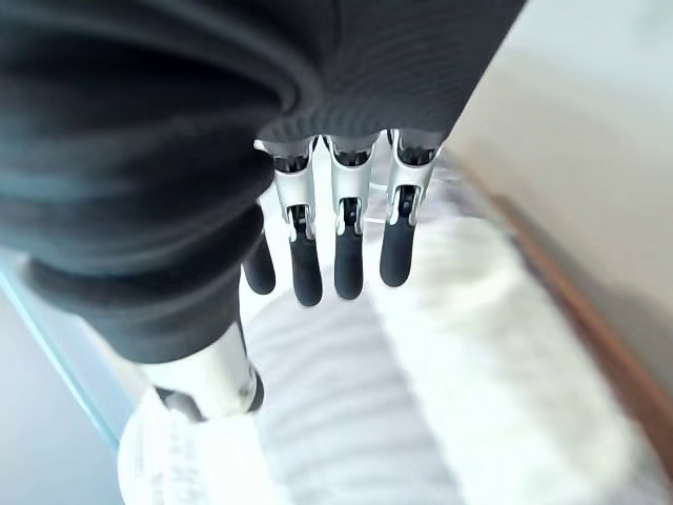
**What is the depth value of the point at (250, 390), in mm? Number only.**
122

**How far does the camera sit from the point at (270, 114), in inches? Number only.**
2.5

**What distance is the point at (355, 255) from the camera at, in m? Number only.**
0.166

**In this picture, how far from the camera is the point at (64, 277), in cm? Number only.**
6.2

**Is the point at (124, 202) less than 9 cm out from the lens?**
yes

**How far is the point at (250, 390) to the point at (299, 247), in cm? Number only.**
6.7

